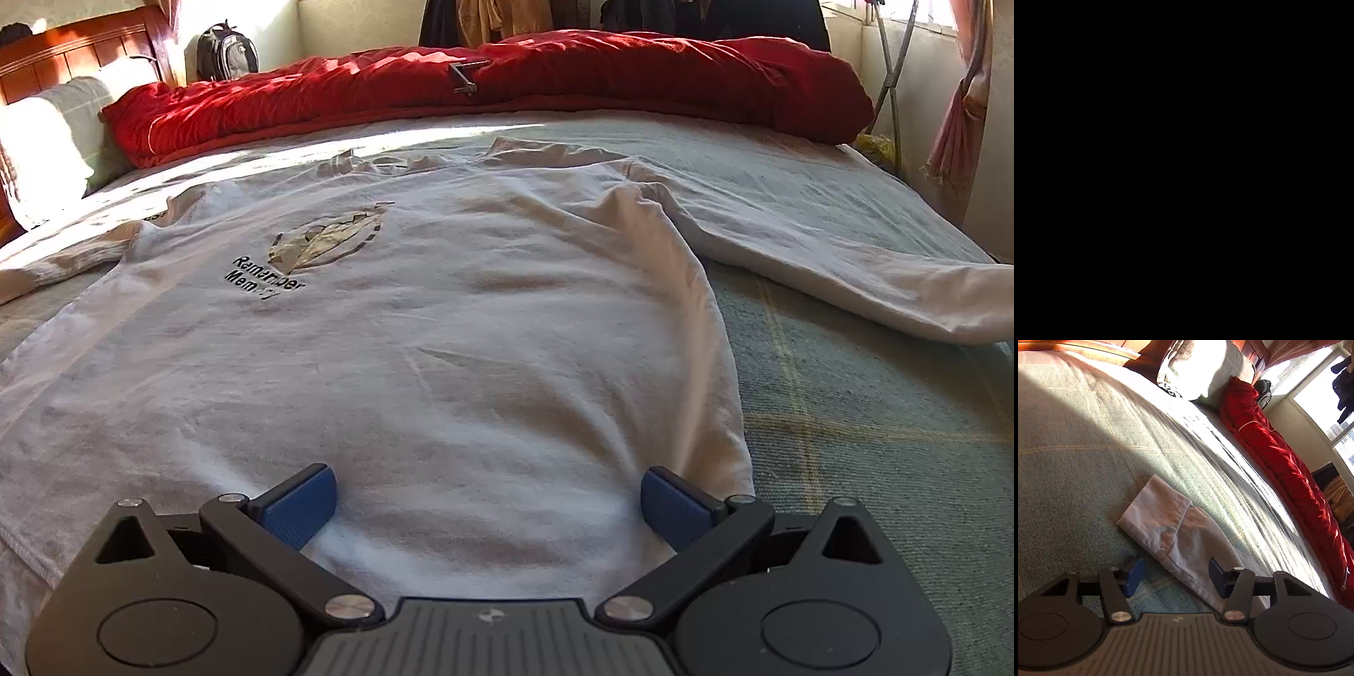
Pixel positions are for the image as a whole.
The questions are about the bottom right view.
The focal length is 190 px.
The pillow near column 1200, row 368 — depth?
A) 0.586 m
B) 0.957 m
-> A
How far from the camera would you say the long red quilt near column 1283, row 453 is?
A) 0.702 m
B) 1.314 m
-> A
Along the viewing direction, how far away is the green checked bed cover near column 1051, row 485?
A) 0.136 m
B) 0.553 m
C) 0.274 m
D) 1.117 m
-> A
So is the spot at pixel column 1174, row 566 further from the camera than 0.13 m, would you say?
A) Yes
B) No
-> A
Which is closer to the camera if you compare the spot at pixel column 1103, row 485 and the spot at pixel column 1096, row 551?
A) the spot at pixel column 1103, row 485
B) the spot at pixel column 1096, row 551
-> B
